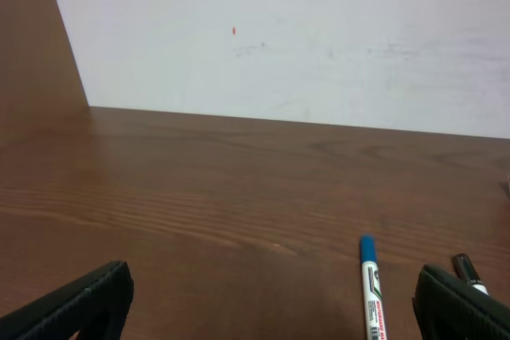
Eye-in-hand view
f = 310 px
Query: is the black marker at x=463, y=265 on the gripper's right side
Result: Yep
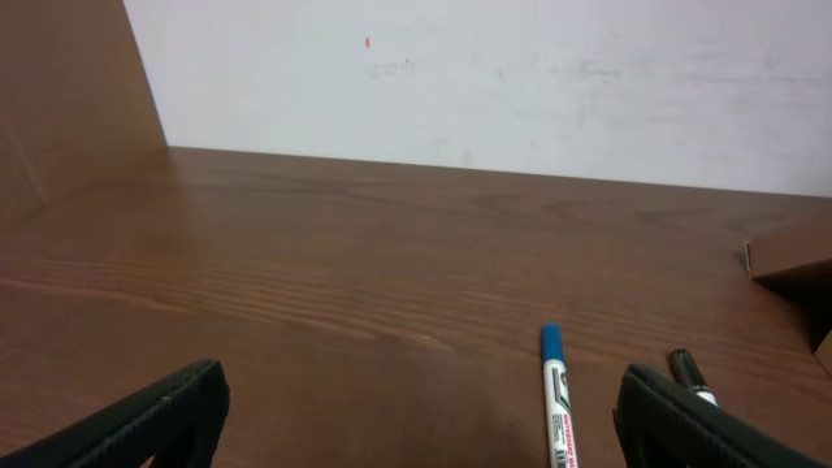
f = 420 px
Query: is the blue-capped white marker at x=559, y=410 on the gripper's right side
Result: Yep
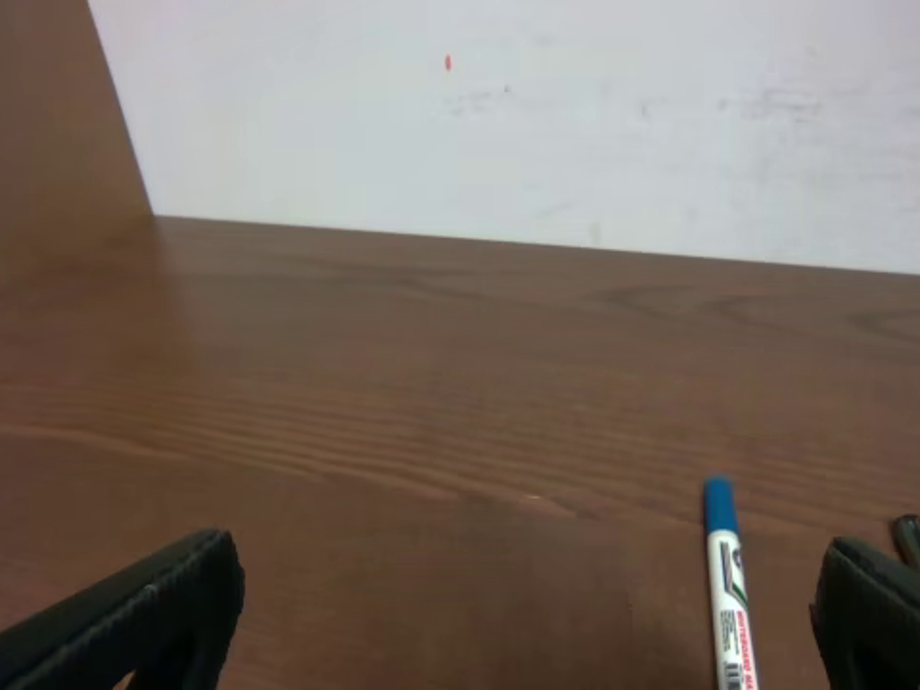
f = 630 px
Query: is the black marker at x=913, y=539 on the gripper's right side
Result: Yep
